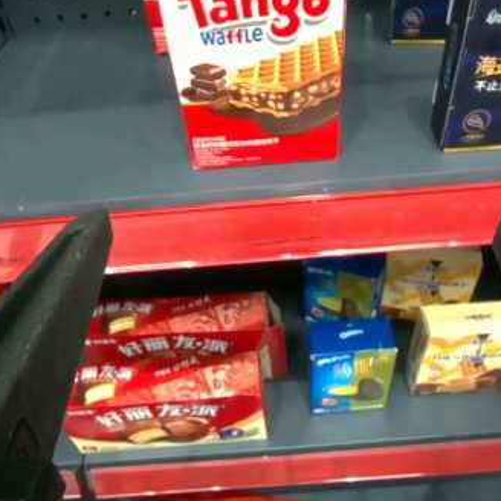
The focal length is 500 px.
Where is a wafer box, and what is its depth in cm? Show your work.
Position in the image: (254, 19)
Edges: (173, 67), (341, 67)
Size in the image = 341 - 173 = 168 px
Real size ≈ 8.9 cm
Distance = focal length * real size / size in the image = 500 * 8.9 / 168 = 26.5 cm
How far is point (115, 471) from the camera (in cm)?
54.7
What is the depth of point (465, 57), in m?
0.269
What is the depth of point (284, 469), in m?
0.571
